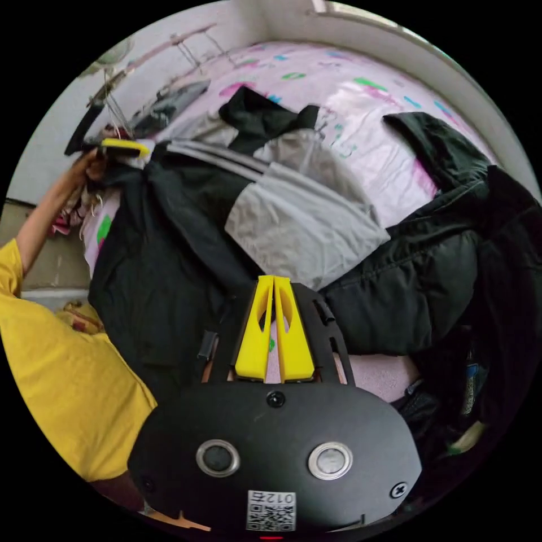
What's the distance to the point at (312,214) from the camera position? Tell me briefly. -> 26.2 cm or so.
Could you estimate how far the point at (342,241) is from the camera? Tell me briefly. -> Estimated at 25.8 cm.
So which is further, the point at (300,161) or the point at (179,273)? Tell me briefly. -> The point at (179,273), by depth.
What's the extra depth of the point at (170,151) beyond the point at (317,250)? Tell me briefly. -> The gap is 6.0 cm.
